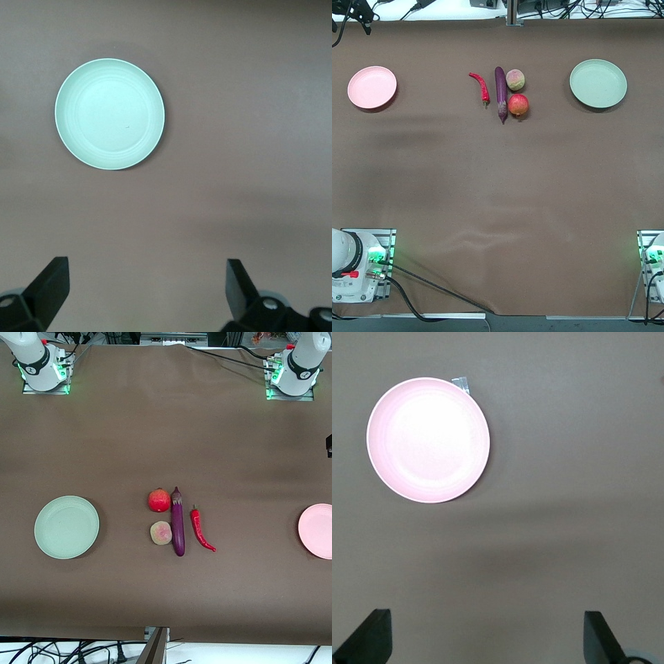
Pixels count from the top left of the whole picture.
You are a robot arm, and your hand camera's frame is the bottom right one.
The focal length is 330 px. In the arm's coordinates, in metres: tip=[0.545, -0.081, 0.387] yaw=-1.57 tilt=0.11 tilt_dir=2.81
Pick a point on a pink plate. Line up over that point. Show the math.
Pink plate: at (429, 439)
Going straight down, the gripper lands at: (511, 487)
Offset right in the image ~ -0.134 m
Offset up in the image ~ 0.081 m
Image right, in the arm's axes = (cos(yaw), sin(yaw)) = (cos(-1.57), sin(-1.57)) = (0.001, -1.000)
Image up, in the arm's axes = (-sin(yaw), cos(yaw)) = (1.000, 0.001)
Move = offset right * image right + offset up * image up = -0.134 * (0.001, -1.000) + 0.081 * (1.000, 0.001) = (0.081, 0.134) m
New position = tip + move = (0.545, -0.081) + (0.081, 0.134) = (0.626, 0.053) m
Length of the move = sqrt(0.081**2 + 0.134**2) = 0.157 m
Lined up before moving (within 0.02 m)? 0.157 >= 0.02, so no
